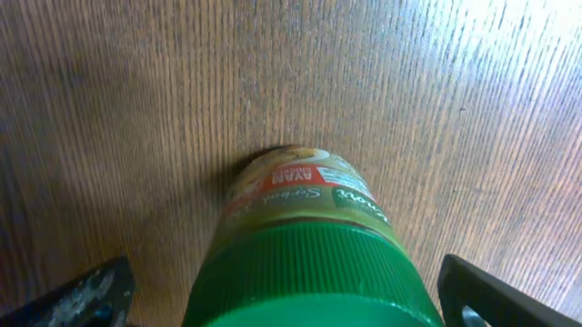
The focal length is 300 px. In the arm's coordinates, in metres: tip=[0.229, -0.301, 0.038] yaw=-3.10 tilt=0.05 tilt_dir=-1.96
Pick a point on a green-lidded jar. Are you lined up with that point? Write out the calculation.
Green-lidded jar: at (307, 266)
Where the gripper would land: (286, 197)
Error right in the image ≈ 0.003 m
Error up in the image ≈ 0.026 m (as if seen from straight overhead; perspective puts the point's pixel below the landing spot)
Image right, in the arm's axes = (cos(yaw), sin(yaw)) = (cos(-3.10), sin(-3.10)) = (-0.999, -0.042)
Image up, in the arm's axes = (-sin(yaw), cos(yaw)) = (0.042, -0.999)
Move = error right * image right + error up * image up = 0.003 * (-0.999, -0.042) + 0.026 * (0.042, -0.999) = (-0.002, -0.026) m
Target = tip + move = (0.229, -0.301) + (-0.002, -0.026) = (0.227, -0.327) m
Length of the move = sqrt((-0.002)^2 + (-0.026)^2) = 0.026 m
Lined up (within 0.02 m)? 0.026 >= 0.02, so no
